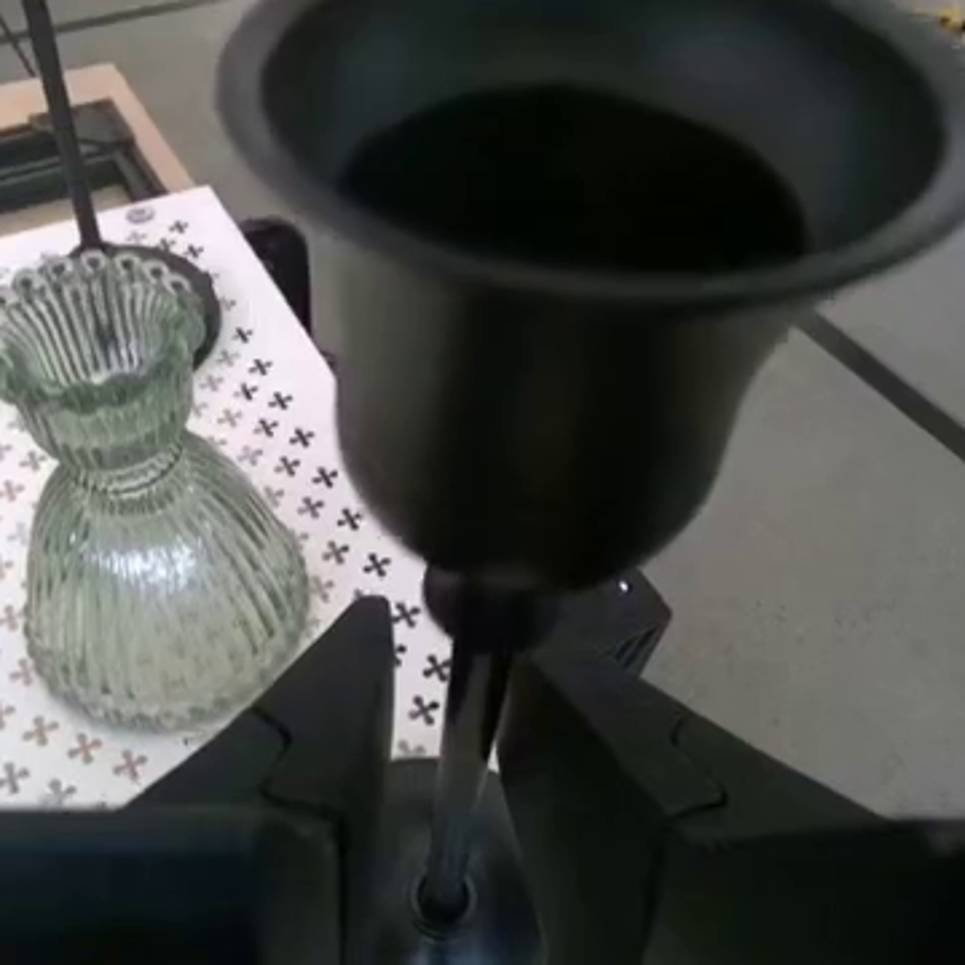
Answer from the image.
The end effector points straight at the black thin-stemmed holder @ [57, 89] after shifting 8.5 cm left and 7.3 cm up.
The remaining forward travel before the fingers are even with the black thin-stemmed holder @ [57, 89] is 13.6 cm.
